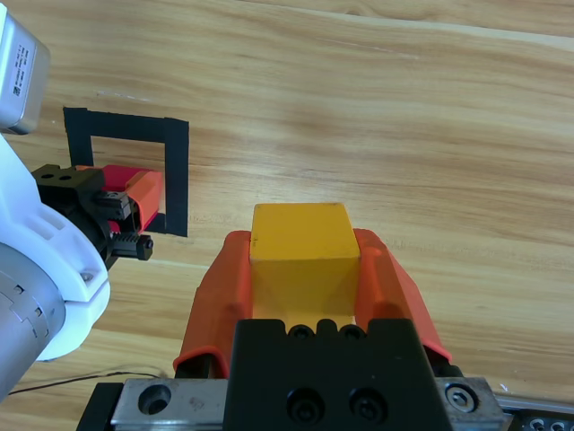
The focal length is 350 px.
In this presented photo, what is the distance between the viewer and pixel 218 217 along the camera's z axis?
0.310m

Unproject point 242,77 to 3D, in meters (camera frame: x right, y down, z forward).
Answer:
(-0.034, -0.110, 0.266)

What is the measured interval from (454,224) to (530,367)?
0.625 ft

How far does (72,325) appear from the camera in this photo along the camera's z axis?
0.174 m

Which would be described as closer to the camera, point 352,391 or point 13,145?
point 352,391

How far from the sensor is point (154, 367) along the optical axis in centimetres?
38.1

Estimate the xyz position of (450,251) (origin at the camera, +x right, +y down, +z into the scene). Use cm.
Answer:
(14.6, 2.6, 31.2)

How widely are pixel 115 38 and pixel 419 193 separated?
266 millimetres

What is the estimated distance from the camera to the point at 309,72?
0.262 m

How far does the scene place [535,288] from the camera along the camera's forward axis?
32.2 centimetres

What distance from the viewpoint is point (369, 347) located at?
0.075 m

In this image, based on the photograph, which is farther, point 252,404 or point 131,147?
point 131,147

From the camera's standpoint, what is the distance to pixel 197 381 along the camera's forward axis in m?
0.078

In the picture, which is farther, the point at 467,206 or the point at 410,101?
the point at 467,206

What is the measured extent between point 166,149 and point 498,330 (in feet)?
1.161

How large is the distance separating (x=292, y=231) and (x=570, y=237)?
0.968 feet

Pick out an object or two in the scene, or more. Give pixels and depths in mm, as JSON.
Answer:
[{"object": "yellow cube", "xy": [298, 247], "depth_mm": 129}]

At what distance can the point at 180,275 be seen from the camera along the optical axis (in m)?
0.335
